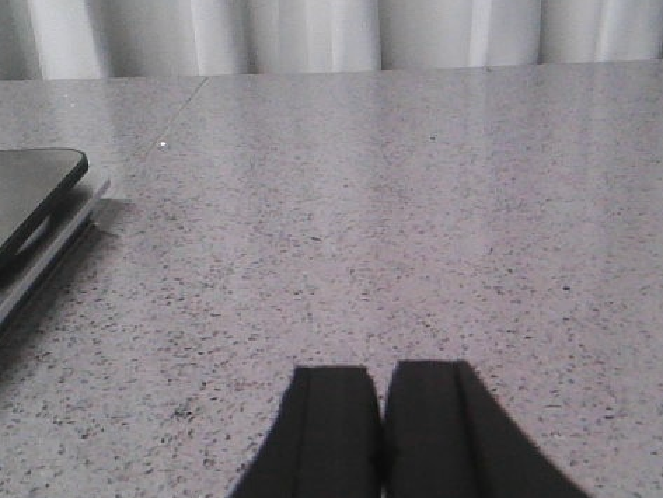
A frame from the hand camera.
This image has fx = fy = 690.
How far is the surface at (244, 431) to the surface at (83, 342)? Use a full sentence.
Answer:
Going straight from the surface at (244, 431) to the surface at (83, 342) covers 9.1 centimeters.
Of the surface at (244, 431) and the surface at (219, 289), which sits deeper in the scene? Use a full sentence.
Answer:
Measured from the camera, the farther of the surface at (244, 431) and the surface at (219, 289) is the surface at (219, 289).
the depth at the surface at (83, 342)? Use a full sentence.
Answer:
In this image, the depth of the surface at (83, 342) is roughly 28.8 centimeters.
Which is closer to the camera if you compare the surface at (648, 352) and the surface at (105, 3)? Use a full sentence.
Answer:
Comparing the surface at (648, 352) with the surface at (105, 3), the nearer to the camera is the surface at (648, 352).
distance from camera to the surface at (316, 458)? Use a full sentence.
Answer:
The surface at (316, 458) is at a depth of 8.4 centimeters.
Along the viewing direction, how far away is the surface at (575, 211)? Use a full sentence.
Answer:
The surface at (575, 211) lies at roughly 37.4 centimeters from the camera.
The surface at (219, 289) from the surface at (575, 211), distance? Use a full sentence.
Answer:
From the surface at (219, 289) to the surface at (575, 211) it is 19.7 centimeters.
